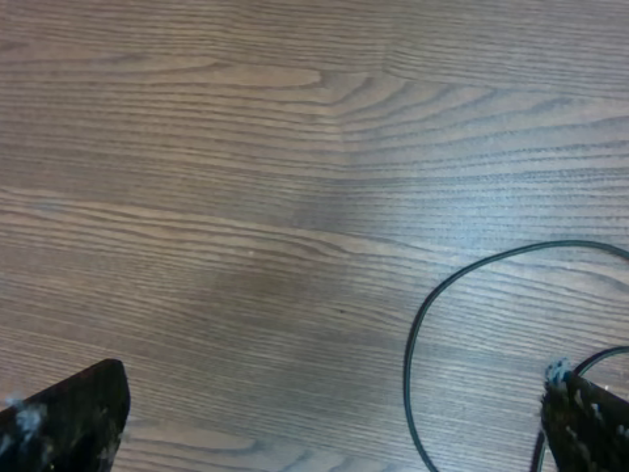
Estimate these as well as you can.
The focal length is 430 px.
Along the viewing direction, how far away is the point at (33,180)? Give it in centimetres.
Answer:
36.3 centimetres
Range to the point at (378,281)? Give it in centimetres.
Answer:
31.4 centimetres
Find the distance between the point at (142,139) and the point at (378,281). Give it in centimetres.
Answer:
21.8 centimetres
So how far is the point at (448,108) from the point at (34,241)? Give it in centimetres.
Answer:
34.7 centimetres
From the camera's viewpoint, is the point at (448,108) closer in than the point at (34,241)? Return a boolean.
Answer:
true
What depth does the camera see the point at (532,116) at? Give it in centimetres.
Answer:
30.2 centimetres
Quick one: depth of the point at (519,38)? Give it in centimetres.
Answer:
30.7 centimetres
How far is the point at (142,139) from me, looking through this camera? Give it in centimetres.
Answer:
35.0 centimetres
